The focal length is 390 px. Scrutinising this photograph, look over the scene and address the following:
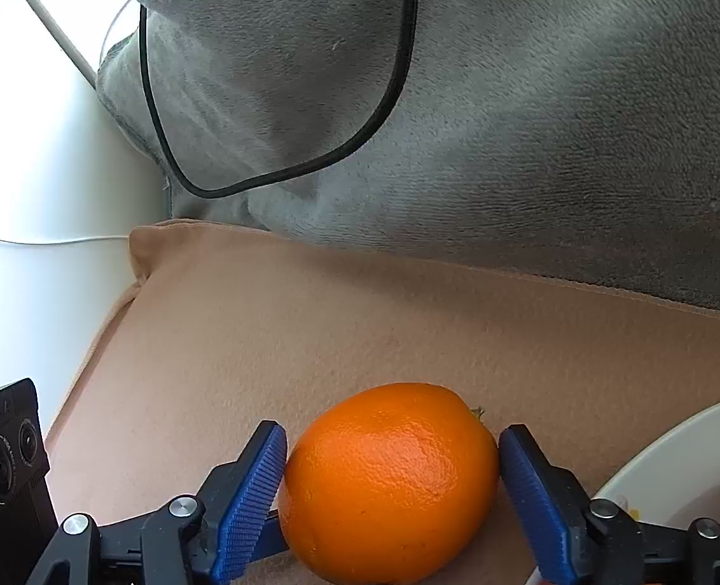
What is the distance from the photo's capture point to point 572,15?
64 mm

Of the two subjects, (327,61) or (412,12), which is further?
(327,61)

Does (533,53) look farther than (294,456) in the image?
No

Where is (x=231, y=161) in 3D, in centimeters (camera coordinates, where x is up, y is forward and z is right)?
(9.6, 26.2, -9.3)

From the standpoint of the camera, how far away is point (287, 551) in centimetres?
14.3

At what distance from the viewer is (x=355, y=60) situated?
119 mm

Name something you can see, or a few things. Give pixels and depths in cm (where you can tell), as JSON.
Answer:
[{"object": "single orange", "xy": [388, 484], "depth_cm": 9.1}, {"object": "tan blanket", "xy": [322, 341], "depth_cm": 20.5}, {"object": "grey plush cushion", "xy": [576, 119], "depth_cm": 7.8}, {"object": "black cable", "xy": [394, 89]}]

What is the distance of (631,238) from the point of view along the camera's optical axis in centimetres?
10.0

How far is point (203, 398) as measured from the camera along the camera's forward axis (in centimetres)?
22.5

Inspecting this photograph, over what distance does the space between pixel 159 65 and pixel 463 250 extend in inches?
7.09

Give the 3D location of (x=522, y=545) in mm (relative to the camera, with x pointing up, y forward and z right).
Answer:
(-86, 106, 55)

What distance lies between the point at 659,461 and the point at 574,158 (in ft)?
0.292

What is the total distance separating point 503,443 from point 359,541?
51 mm

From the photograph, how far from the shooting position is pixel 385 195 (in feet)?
0.506

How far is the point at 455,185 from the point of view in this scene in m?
0.123

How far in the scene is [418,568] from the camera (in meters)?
0.089

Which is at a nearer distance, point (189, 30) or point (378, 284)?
point (189, 30)

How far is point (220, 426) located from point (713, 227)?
24.2 centimetres
